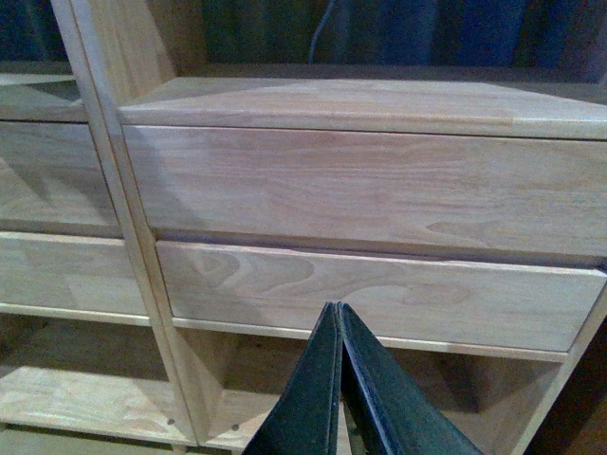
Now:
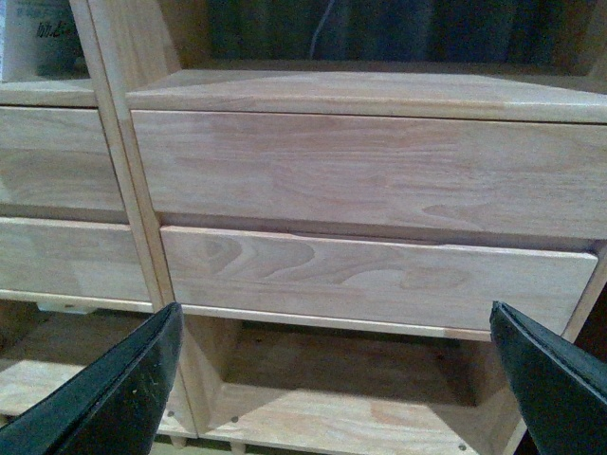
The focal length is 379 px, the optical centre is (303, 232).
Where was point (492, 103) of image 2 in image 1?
[500, 119]
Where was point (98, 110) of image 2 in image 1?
[88, 125]
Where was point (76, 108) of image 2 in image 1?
[65, 123]
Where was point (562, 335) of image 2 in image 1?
[569, 349]
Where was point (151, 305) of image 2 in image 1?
[148, 319]
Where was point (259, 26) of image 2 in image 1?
[256, 27]
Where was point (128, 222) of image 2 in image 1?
[122, 237]
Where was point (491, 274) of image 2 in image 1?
[497, 290]
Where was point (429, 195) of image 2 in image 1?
[433, 212]
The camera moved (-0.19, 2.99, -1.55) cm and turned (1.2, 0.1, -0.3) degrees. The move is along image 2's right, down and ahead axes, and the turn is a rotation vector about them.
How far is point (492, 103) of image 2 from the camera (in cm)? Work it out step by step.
In image 1: (500, 119)
Lens distortion: small
With the camera's turn undone = (500, 119) rotated by (-1.2, -0.1, 0.3) degrees = (499, 129)
Shift in y = 129 - 103 = 26 px
Pixels from centre = 129 - 232 = -103 px
Depth = (focal length · move down - pixels from centre · move ahead) / shift = (379 · 2.99 - (-103) · (-1.55)) / 26 = (1133.21 - 159.65) / 26 = 973.56 / 26 = 37.4 cm
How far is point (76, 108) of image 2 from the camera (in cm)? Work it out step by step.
In image 1: (65, 123)
Lens distortion: small
With the camera's turn undone = (65, 123) rotated by (-1.2, -0.1, 0.3) degrees = (66, 130)
Shift in y = 130 - 108 = 22 px
Pixels from centre = 130 - 232 = -102 px
Depth = (focal length · move down - pixels from centre · move ahead) / shift = (379 · 2.99 - (-102) · (-1.55)) / 22 = (1133.21 - 158.1) / 22 = 975.11 / 22 = 44.3 cm
